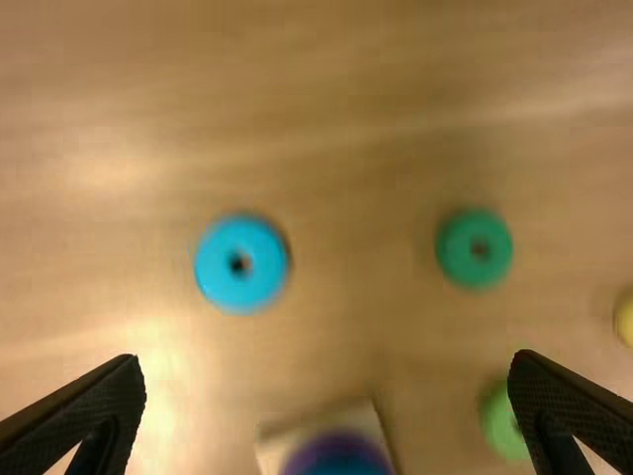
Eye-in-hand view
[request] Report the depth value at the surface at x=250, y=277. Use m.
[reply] The depth of the surface at x=250, y=277 is 0.256 meters.
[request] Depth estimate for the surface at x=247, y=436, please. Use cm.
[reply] Measured from the camera, the surface at x=247, y=436 is 26.9 centimeters away.
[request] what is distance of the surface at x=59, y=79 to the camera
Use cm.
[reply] The surface at x=59, y=79 appears at a camera distance of 26.2 centimeters.
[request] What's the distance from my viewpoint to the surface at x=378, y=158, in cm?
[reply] In camera coordinates, the surface at x=378, y=158 has a depth of 28.9 centimeters.
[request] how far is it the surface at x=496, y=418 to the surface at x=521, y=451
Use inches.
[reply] Measured point to point, the surface at x=496, y=418 and the surface at x=521, y=451 are 1.2 inches apart.
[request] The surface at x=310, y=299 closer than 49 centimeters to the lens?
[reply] Yep
